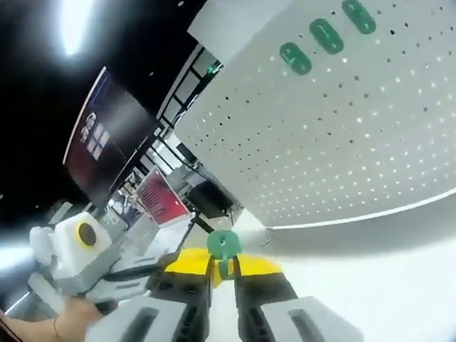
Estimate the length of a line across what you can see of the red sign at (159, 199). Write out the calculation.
Real size ≈ 23.1 cm
Edges: (144, 179), (175, 220)
Size in the image = √((175 − 144)² + (220 − 179)²) = 51 px
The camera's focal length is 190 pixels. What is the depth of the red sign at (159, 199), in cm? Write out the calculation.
Depth = focal length × real size ÷ size in the image = 190 × 23.1 ÷ 51 = 86.1 cm
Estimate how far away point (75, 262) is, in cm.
10.5
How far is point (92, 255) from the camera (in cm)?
12.6
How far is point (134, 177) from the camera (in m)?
4.289
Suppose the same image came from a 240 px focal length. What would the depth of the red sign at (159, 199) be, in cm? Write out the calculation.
Depth = focal length × real size ÷ size in the image = 240 × 23.1 ÷ 51 = 108.7 cm
